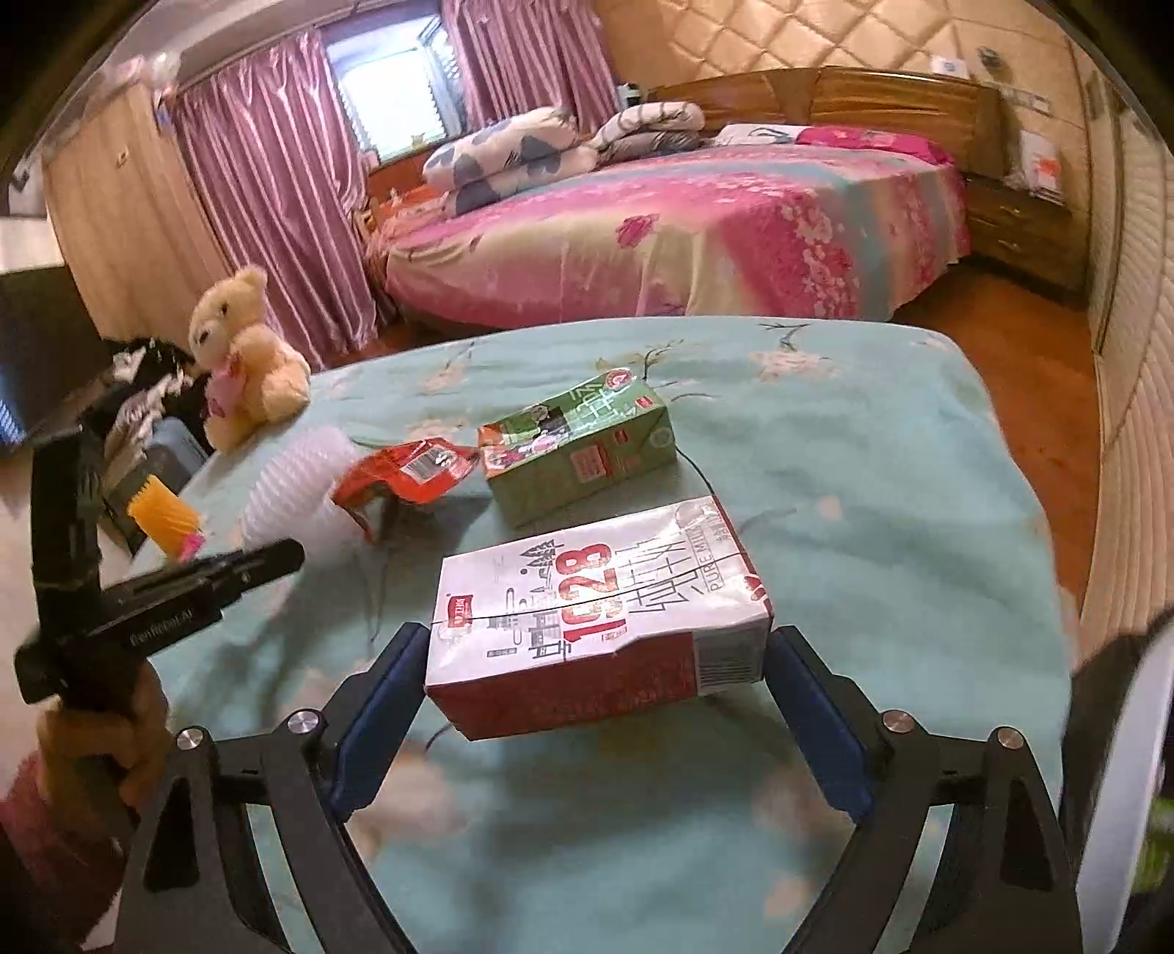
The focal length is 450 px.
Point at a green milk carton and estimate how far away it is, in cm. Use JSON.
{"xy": [605, 432], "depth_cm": 17.0}
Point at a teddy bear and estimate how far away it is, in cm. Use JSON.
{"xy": [258, 382], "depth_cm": 35.9}
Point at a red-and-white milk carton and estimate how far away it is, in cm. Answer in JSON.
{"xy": [637, 610], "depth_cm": 9.6}
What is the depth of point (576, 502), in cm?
18.5
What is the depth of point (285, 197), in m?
1.317
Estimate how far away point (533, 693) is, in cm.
9.3
